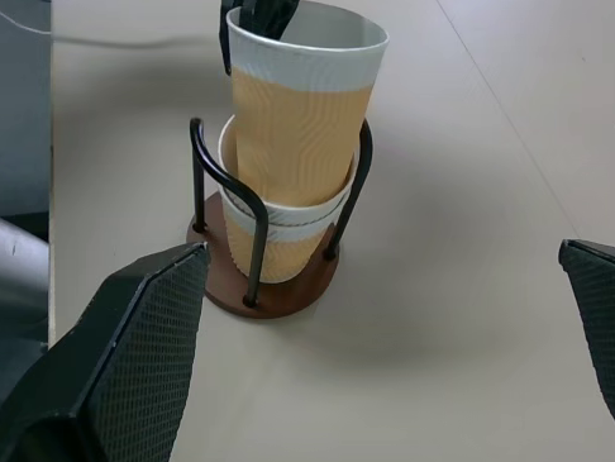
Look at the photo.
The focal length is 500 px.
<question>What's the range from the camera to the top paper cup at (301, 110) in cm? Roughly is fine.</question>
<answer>20 centimetres</answer>
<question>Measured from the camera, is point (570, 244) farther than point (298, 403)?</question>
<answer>no</answer>
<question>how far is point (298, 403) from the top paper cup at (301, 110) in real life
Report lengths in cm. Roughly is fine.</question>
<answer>18 centimetres</answer>
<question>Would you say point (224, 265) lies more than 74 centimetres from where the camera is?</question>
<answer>no</answer>
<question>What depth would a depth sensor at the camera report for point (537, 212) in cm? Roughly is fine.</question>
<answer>40 centimetres</answer>
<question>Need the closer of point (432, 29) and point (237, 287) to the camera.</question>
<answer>point (237, 287)</answer>
